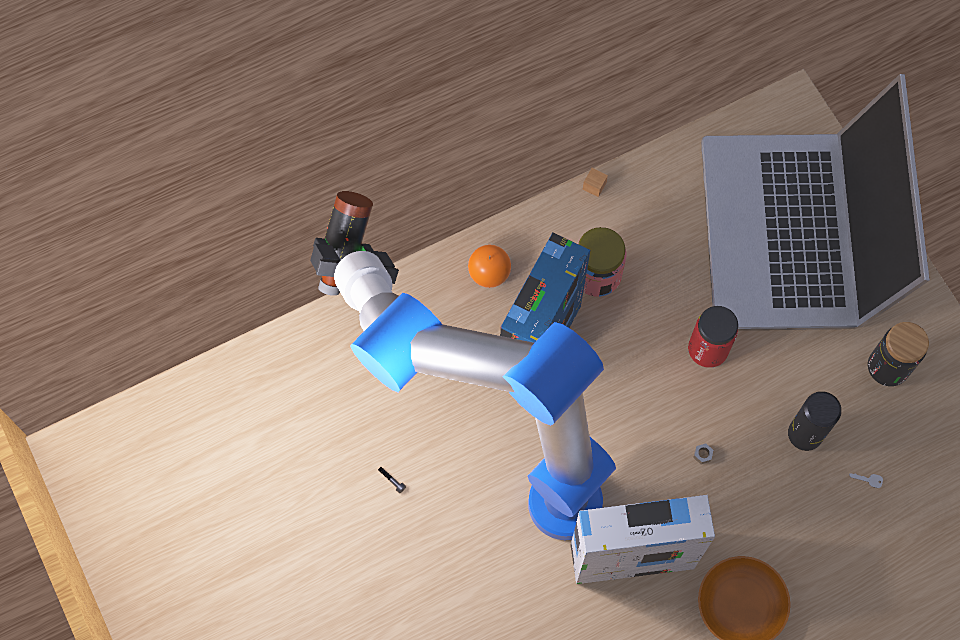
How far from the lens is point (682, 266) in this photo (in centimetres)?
244.4

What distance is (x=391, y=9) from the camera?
335.3 centimetres

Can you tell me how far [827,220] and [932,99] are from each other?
3.162 ft

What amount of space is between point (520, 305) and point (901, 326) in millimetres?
564

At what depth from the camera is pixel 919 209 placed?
88.73 inches

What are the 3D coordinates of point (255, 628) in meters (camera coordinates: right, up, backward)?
(-0.321, -0.441, -2.252)

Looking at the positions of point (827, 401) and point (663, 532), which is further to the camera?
point (827, 401)

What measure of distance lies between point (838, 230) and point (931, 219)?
818 mm

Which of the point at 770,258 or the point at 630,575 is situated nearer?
the point at 630,575

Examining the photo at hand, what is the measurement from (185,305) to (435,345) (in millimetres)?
1369

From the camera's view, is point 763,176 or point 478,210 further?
point 478,210

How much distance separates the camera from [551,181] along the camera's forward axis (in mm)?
3214

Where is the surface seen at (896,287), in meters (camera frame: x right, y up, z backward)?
(0.605, 0.047, -2.290)

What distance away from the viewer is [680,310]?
241.9cm

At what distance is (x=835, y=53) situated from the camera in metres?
3.32

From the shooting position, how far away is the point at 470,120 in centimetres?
326.2

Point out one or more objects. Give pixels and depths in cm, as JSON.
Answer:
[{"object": "box", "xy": [549, 291], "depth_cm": 218.5}, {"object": "can", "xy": [814, 420], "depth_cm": 221.9}]

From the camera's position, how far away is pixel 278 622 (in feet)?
7.40
